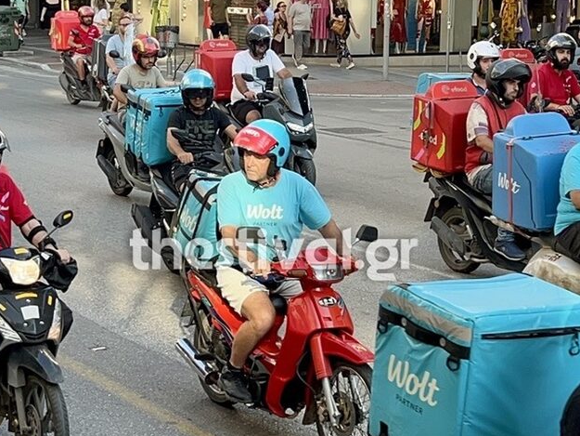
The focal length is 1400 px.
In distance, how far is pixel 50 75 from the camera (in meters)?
31.1

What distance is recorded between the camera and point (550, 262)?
8.26 m

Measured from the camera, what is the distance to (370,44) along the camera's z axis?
3595 cm

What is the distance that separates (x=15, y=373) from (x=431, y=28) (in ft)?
103

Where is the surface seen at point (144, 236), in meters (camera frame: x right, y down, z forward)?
(-1.22, 0.16, 11.75)

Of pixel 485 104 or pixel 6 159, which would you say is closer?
pixel 485 104

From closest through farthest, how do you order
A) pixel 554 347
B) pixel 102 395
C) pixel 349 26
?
pixel 554 347, pixel 102 395, pixel 349 26

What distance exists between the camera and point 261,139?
7.00 m

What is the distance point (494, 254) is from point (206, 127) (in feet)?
9.18

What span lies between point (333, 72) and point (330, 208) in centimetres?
1907

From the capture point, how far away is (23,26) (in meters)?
42.3

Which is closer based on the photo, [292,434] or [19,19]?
[292,434]

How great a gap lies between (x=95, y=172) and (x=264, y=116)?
280 cm

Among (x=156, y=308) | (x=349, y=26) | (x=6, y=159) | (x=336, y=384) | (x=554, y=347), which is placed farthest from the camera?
(x=349, y=26)

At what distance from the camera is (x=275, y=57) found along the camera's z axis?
15404mm

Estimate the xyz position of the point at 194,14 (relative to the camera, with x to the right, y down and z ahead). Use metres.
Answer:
(-2.72, -5.79, 40.08)

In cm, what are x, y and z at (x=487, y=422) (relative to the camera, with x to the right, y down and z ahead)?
(59, 61, 417)

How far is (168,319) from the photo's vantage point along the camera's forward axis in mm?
9477

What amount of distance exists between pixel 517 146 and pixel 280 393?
9.89ft

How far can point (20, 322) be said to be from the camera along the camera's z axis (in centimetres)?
615

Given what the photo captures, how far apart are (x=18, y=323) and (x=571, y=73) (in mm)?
8636

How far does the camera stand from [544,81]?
1309 centimetres

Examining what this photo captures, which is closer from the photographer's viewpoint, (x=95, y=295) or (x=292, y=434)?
(x=292, y=434)
